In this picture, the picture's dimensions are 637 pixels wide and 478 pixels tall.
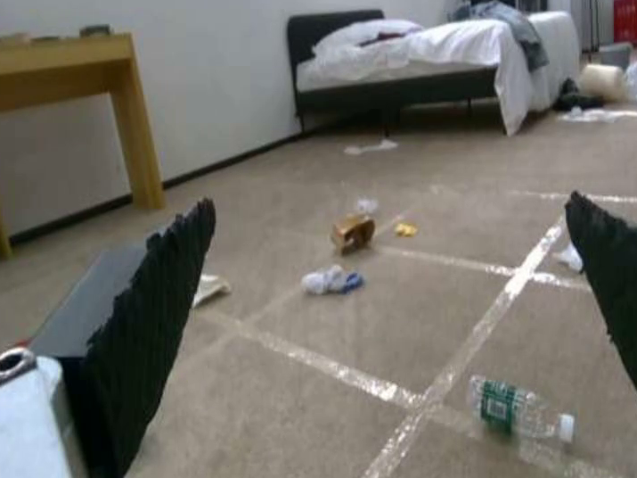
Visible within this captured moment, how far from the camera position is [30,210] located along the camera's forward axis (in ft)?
8.74

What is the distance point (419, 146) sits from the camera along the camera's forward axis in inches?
113.10

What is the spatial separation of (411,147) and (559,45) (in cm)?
144.8

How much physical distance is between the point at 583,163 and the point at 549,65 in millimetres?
1330

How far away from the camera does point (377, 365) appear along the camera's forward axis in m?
1.00

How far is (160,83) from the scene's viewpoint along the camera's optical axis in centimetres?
314.3

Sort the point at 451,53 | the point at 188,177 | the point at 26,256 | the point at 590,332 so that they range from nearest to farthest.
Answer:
the point at 590,332
the point at 26,256
the point at 451,53
the point at 188,177

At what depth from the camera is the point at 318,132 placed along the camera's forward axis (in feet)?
13.70

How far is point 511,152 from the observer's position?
2301mm

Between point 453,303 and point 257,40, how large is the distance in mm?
3028

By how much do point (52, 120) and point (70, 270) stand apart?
1.04 meters

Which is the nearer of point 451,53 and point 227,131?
point 451,53

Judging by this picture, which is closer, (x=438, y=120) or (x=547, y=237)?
(x=547, y=237)

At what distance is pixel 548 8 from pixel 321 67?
12.703 ft

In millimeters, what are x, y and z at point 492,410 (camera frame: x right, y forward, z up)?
(304, 736, -224)

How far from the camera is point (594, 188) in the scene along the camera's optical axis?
161.3 cm

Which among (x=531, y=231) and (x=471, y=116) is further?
(x=471, y=116)

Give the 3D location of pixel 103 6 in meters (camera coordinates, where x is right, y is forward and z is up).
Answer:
(-1.372, 2.869, 1.125)

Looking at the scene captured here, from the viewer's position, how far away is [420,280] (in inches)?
50.75

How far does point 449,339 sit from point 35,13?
2.79 metres

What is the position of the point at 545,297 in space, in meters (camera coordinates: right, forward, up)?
(0.587, 1.070, -0.113)

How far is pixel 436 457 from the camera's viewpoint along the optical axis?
746 mm

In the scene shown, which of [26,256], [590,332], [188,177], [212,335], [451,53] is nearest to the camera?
[590,332]
